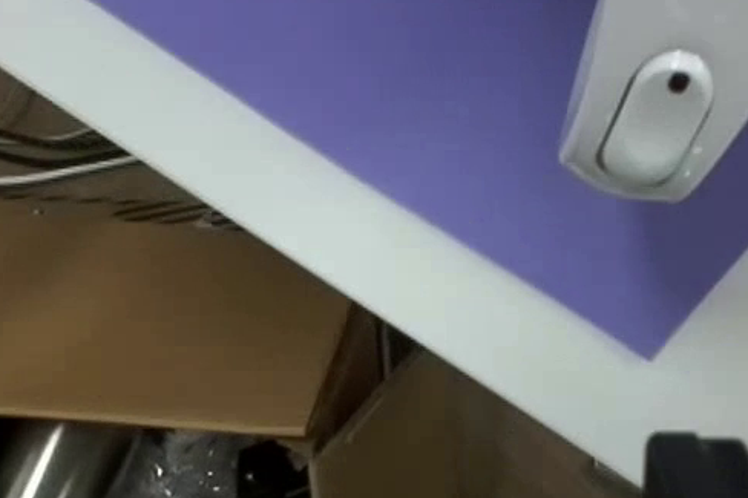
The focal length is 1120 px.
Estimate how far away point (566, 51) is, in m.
0.39
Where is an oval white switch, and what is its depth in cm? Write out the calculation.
Pixel: (667, 97)
Edge pixels: (622, 101), (694, 135)
Size in the image = √((694 − 622)² + (135 − 101)²) = 80 px
True size ≈ 1.6 cm
Distance from the camera = focal length × true size / size in the image = 1120 × 1.6 / 80 = 22.4 cm
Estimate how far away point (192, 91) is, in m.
0.41
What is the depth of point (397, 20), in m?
0.39
